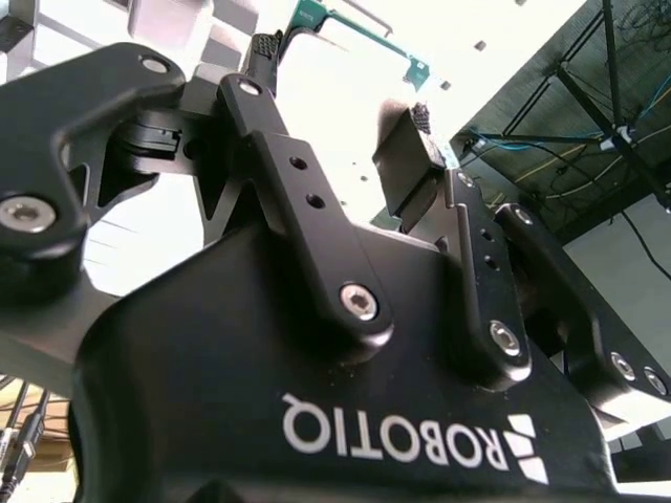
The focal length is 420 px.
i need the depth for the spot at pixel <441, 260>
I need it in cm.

about 10.2 cm

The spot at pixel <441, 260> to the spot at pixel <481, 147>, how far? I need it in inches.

about 53.6 in

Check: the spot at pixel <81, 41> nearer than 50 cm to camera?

yes

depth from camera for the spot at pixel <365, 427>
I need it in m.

about 0.064 m

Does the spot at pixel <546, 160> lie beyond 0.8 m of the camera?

yes

